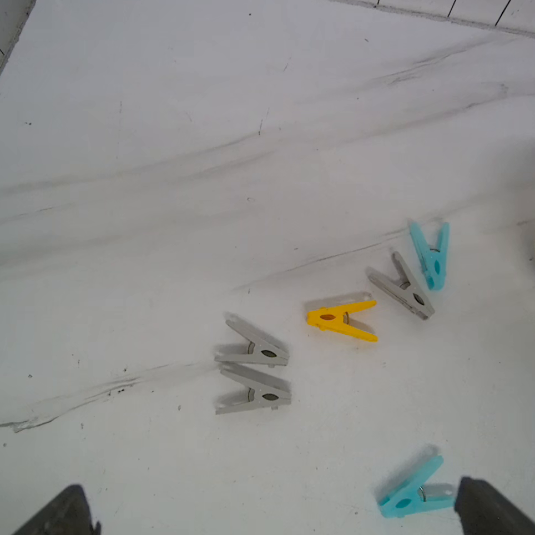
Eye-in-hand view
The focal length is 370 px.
Q1. If a vertical line swept across the image from left to right, which would it hit last: the teal clothespin at (434,257) or the yellow plastic clothespin at (331,317)?
A1. the teal clothespin

Q2. Would you be wrong to say the teal clothespin at (434,257) is in neither the centre nor the right of the picture?
A2. yes

